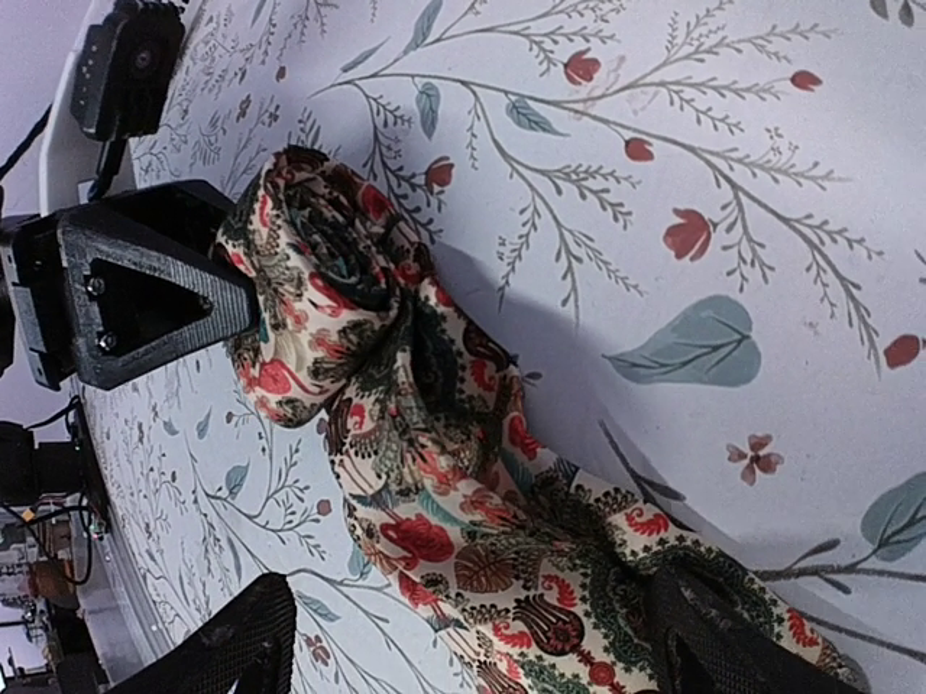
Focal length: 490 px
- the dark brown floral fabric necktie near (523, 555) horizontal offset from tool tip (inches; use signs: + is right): 0.4
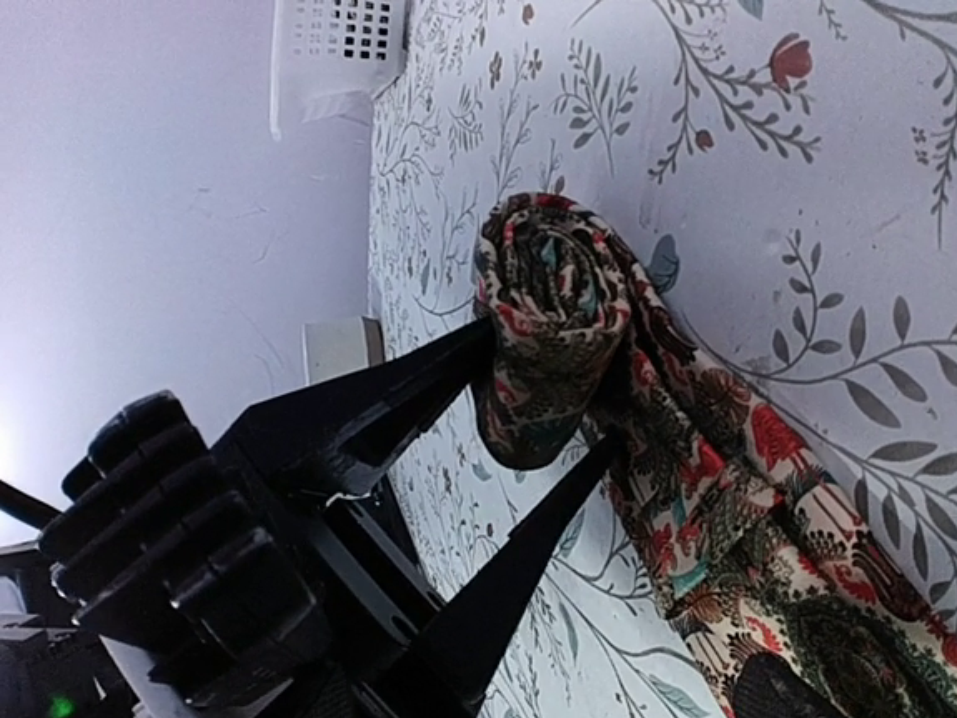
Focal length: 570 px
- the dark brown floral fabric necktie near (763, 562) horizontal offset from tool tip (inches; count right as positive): 1.7
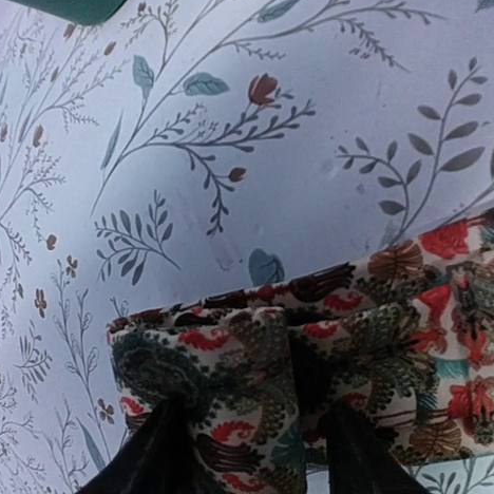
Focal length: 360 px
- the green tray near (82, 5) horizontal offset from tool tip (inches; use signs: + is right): -3.5
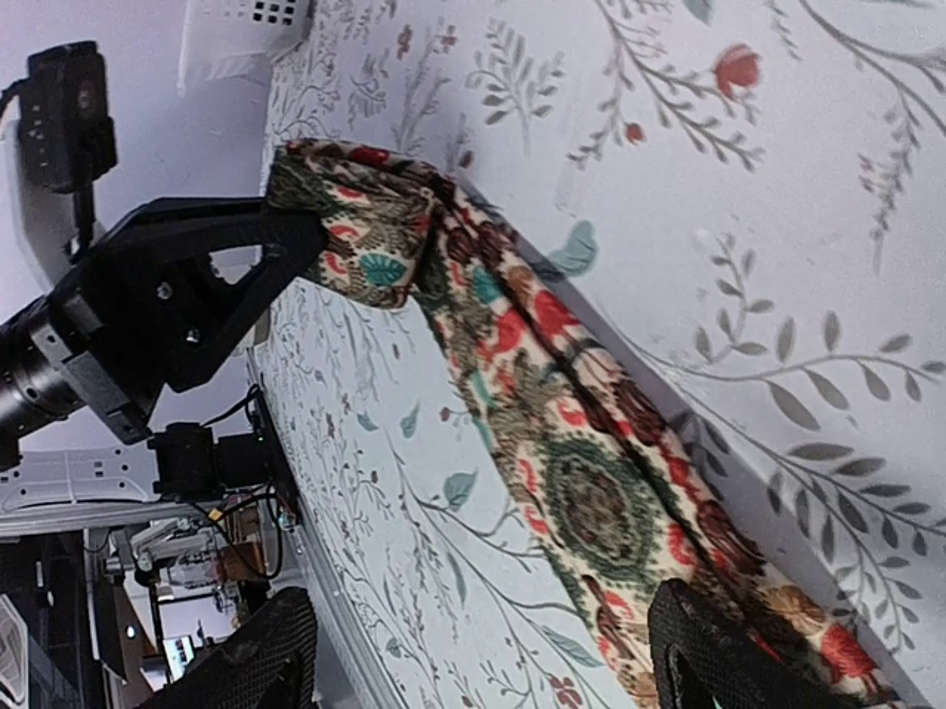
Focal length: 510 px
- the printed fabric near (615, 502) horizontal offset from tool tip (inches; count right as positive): 1.3
